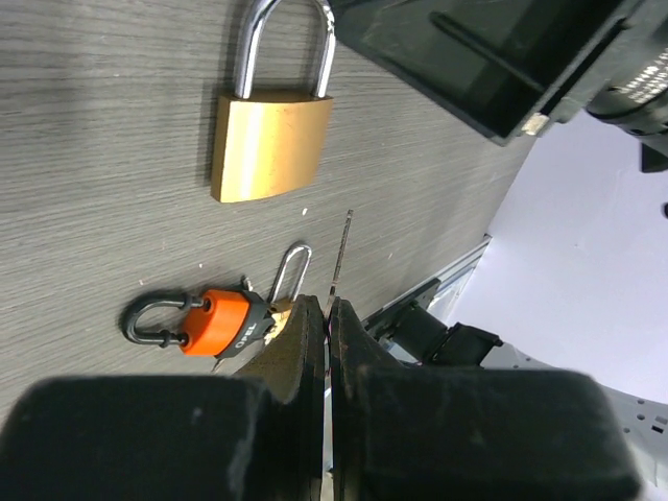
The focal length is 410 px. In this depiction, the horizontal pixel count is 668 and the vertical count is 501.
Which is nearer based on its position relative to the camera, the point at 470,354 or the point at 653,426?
the point at 653,426

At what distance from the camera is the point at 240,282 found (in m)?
0.268

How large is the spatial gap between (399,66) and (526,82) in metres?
0.042

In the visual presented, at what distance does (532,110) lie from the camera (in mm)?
133

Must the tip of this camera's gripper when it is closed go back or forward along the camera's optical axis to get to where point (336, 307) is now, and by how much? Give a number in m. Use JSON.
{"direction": "back", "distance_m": 0.022}

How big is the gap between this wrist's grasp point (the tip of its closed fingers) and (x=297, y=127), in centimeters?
9.8

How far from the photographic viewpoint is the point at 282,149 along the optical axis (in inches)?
7.97

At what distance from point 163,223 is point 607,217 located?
27.20 inches

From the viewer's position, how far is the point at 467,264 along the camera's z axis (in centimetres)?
76.4

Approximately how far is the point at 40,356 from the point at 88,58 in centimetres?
13.4

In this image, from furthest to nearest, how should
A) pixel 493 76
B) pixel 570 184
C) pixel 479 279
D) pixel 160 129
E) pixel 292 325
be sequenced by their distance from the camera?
1. pixel 479 279
2. pixel 570 184
3. pixel 160 129
4. pixel 493 76
5. pixel 292 325

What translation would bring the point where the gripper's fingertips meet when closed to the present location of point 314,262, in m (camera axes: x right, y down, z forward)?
(-0.013, -0.010, 0.179)

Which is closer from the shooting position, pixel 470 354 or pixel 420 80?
pixel 420 80

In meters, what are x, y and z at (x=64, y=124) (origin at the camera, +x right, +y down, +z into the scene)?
(-0.094, -0.045, 0.141)

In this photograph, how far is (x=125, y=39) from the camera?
141 mm

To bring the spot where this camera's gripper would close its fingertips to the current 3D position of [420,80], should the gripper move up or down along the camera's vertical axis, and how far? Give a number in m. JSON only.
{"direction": "up", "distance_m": 0.079}

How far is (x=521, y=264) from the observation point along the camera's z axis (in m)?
0.771

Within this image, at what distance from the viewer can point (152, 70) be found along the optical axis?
15.3 centimetres

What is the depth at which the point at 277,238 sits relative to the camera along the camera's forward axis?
0.894 feet

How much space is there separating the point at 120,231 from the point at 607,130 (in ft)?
2.244

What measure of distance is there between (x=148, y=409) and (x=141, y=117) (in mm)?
156

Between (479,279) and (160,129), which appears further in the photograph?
(479,279)

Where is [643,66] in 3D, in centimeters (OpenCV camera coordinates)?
(11.9, -7.2, 15.6)

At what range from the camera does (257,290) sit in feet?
0.948

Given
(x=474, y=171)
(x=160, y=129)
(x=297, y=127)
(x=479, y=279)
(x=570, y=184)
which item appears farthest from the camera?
(x=479, y=279)

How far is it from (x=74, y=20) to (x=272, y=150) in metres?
0.091

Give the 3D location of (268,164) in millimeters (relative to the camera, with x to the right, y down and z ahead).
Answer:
(-33, -43, 201)
